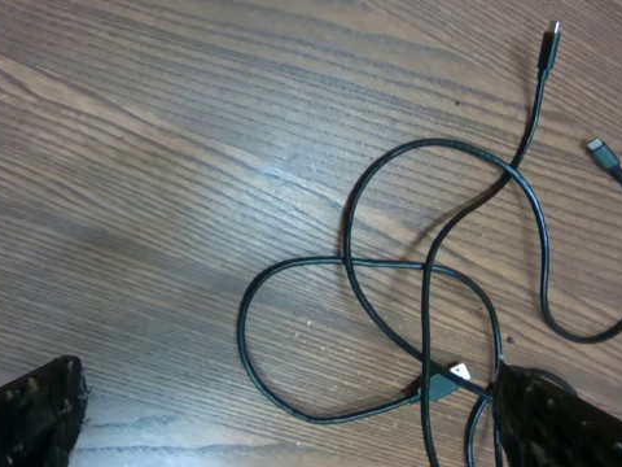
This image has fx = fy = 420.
The surface at (609, 77) is at a depth of 325 millimeters.
The distance separating the surface at (62, 330) and the surface at (410, 387) is roughly 225 millimeters.
As the crow flies, the surface at (351, 200) to the surface at (432, 66) is 107 millimeters.
Looking at the surface at (410, 387) and the surface at (62, 330), the camera sits closer to the surface at (62, 330).
Taking depth into account, the surface at (65, 446) and the surface at (43, 247) are 178 millimeters apart.
The image puts the surface at (65, 446) at a depth of 86 millimeters.
